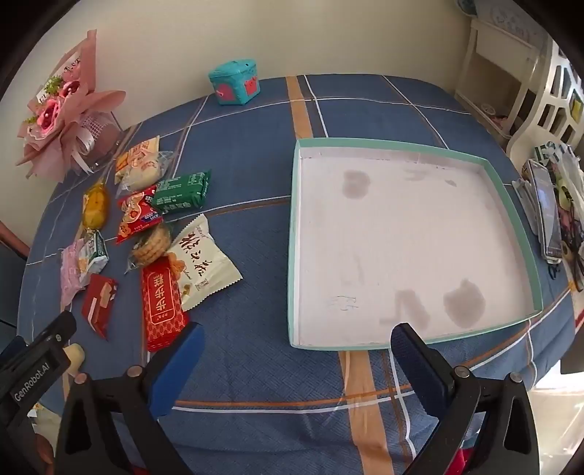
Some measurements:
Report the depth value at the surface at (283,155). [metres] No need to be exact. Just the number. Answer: 0.27
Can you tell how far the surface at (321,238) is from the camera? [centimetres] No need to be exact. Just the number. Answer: 22
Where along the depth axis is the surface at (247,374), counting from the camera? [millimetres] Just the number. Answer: 170
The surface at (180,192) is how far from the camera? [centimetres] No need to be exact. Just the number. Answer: 24
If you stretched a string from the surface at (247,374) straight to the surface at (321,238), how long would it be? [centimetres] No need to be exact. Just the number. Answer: 14
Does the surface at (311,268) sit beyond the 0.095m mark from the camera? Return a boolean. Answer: true
